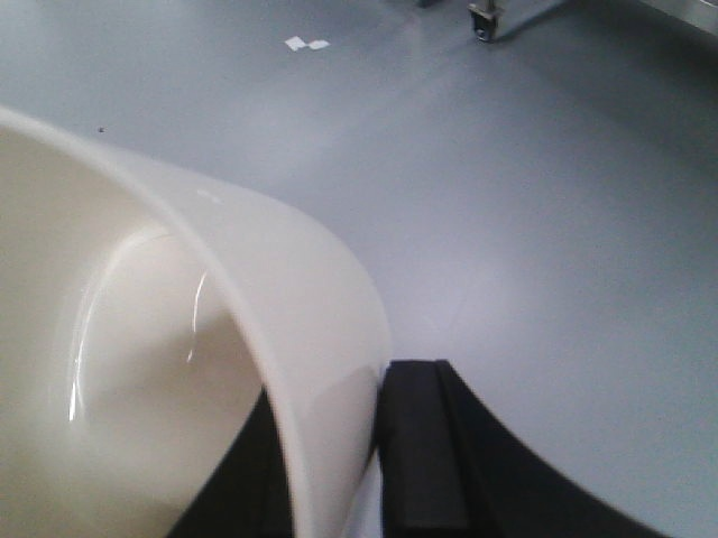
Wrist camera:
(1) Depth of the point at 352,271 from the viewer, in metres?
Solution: approximately 0.171 metres
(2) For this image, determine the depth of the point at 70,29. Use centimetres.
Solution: approximately 226.3 centimetres
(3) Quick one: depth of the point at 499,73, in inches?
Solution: approximately 64.5 inches
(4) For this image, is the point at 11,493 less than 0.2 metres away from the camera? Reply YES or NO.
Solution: YES
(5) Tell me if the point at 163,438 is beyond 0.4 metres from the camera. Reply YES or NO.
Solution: NO
